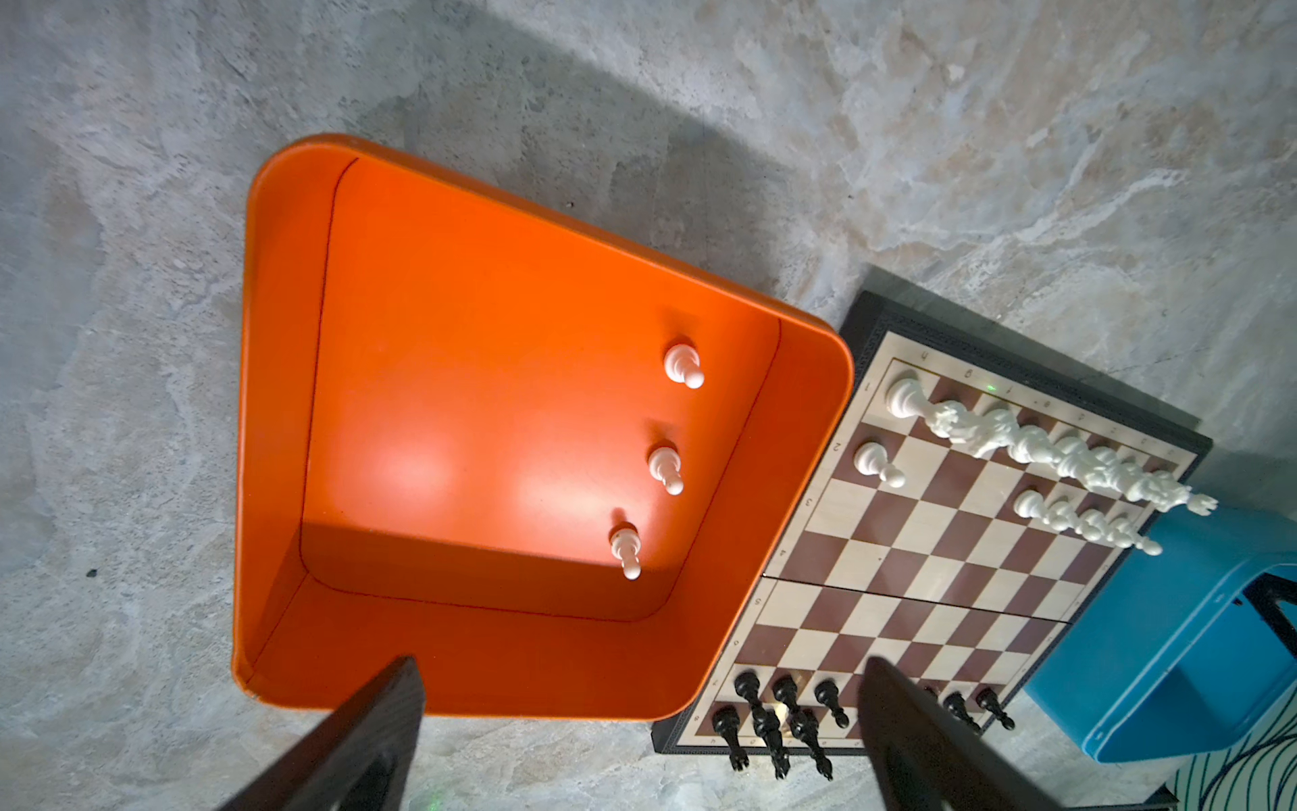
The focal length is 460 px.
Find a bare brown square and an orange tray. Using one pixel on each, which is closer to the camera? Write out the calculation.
Bare brown square: pixel (889, 508), depth ≈ 25.0 cm
Orange tray: pixel (461, 401), depth ≈ 19.1 cm
Comparison: 19.1 < 25.0
Closer: orange tray
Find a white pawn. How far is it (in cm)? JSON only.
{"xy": [871, 463], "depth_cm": 22.3}
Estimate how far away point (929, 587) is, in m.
0.285
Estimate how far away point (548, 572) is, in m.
0.235
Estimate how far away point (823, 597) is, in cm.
26.8
